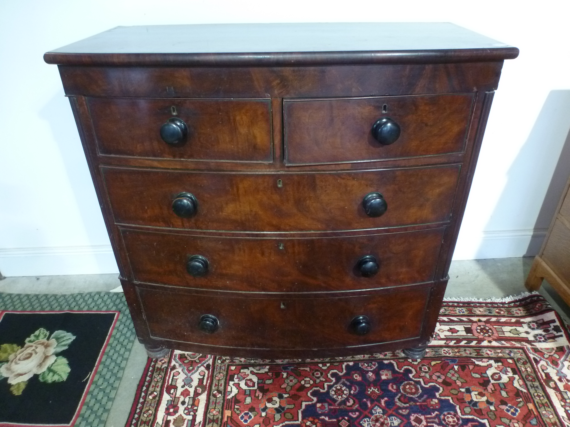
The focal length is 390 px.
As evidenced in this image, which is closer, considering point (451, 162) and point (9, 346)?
point (451, 162)

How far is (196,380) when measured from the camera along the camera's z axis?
129 cm

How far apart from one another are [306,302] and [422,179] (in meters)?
0.47

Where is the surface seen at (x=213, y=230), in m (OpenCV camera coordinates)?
(-0.18, 0.04, 1.00)

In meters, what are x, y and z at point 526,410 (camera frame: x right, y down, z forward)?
(0.73, 0.60, 1.19)

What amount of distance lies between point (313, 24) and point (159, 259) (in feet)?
2.68

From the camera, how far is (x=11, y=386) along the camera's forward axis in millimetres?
1283

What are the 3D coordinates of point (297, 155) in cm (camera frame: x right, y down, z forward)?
(3, -13, 88)

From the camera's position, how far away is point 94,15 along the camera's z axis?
4.09 ft

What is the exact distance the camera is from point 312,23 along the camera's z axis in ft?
3.86

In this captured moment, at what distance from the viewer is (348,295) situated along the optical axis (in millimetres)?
1107

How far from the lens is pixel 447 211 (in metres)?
1.00

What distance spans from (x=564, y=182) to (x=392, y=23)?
3.46ft

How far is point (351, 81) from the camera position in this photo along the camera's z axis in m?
0.80

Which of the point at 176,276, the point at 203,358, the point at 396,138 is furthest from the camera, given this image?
the point at 203,358

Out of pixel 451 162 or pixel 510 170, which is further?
pixel 510 170

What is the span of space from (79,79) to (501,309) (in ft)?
5.26

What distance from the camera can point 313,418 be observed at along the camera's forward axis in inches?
46.6

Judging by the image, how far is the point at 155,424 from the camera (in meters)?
1.17

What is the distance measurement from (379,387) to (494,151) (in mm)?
1002

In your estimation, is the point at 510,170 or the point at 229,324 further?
the point at 510,170

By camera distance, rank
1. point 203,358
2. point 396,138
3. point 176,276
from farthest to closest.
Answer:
point 203,358 → point 176,276 → point 396,138

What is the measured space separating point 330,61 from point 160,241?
0.62 m
